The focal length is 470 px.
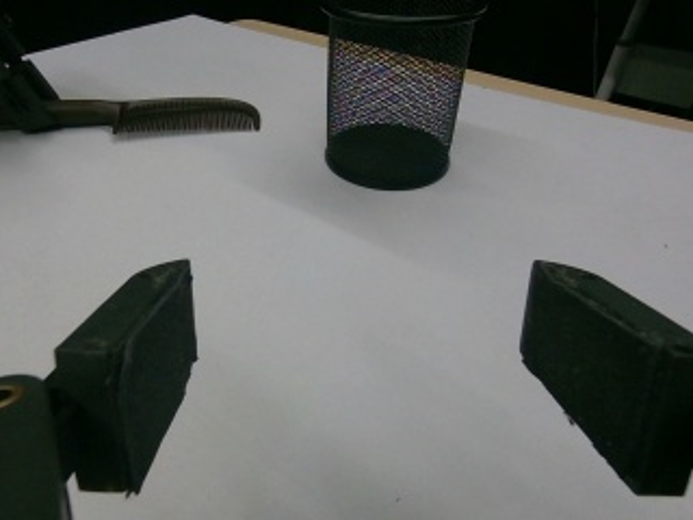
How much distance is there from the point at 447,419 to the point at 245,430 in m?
0.07

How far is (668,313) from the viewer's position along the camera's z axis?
22.2cm

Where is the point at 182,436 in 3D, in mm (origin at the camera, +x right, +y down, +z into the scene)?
(-58, 63, 164)

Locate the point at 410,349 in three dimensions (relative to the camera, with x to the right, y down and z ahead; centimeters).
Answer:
(2.6, 3.8, 19.9)

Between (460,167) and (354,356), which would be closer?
(354,356)

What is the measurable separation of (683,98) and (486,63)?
0.69 m

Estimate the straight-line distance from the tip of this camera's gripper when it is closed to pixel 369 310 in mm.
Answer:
104

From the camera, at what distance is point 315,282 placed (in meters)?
0.23

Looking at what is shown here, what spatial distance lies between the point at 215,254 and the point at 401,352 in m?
0.11

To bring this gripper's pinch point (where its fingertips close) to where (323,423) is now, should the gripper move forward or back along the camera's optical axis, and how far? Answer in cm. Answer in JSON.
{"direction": "forward", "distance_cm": 5.9}

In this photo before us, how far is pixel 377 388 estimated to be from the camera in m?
0.18

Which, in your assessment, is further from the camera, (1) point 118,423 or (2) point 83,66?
(2) point 83,66

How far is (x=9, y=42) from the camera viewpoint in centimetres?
31.2

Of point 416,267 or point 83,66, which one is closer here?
point 416,267

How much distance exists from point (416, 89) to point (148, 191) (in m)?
0.17

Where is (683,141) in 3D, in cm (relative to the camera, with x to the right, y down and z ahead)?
(24.5, -8.6, 35.6)

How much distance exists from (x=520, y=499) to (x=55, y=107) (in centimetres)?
37.4

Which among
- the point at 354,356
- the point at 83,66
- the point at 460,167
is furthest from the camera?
the point at 83,66

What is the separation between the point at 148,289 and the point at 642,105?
185.4cm

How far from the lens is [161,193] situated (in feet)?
0.92

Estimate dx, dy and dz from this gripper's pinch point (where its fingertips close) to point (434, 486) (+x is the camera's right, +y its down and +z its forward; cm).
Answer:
(2.7, 6.8, 4.4)

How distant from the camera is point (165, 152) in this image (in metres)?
0.32

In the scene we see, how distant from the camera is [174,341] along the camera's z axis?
0.08m

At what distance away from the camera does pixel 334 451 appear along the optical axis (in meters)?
0.16

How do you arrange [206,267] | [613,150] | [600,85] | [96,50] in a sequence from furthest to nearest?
[600,85] > [96,50] > [613,150] > [206,267]

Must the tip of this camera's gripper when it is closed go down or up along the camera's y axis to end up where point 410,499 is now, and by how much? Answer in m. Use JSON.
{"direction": "down", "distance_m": 0.071}

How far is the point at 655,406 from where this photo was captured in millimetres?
70
